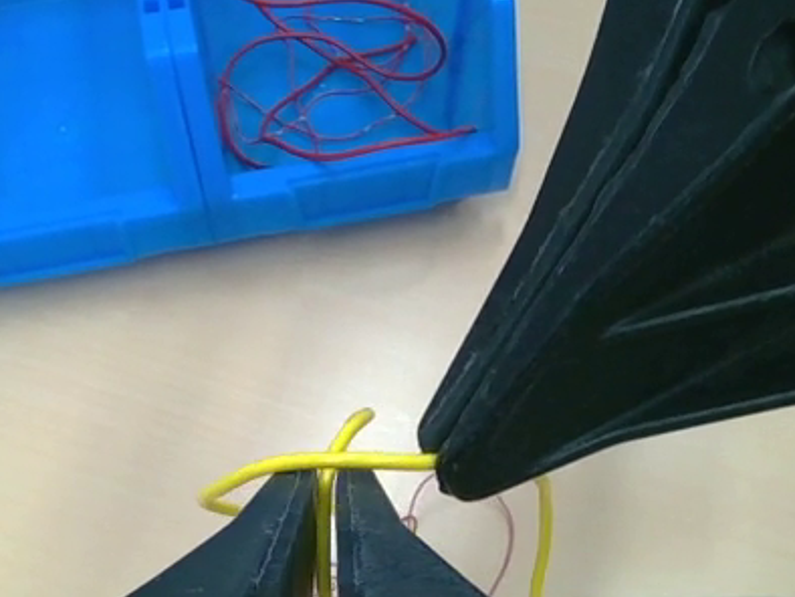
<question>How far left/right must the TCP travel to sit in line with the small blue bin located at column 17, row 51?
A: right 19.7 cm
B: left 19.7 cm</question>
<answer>B</answer>
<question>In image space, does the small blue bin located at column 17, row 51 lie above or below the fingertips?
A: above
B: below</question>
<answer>A</answer>
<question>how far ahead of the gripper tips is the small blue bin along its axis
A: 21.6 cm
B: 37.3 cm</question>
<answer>B</answer>
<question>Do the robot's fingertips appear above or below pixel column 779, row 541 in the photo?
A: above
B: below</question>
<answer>A</answer>
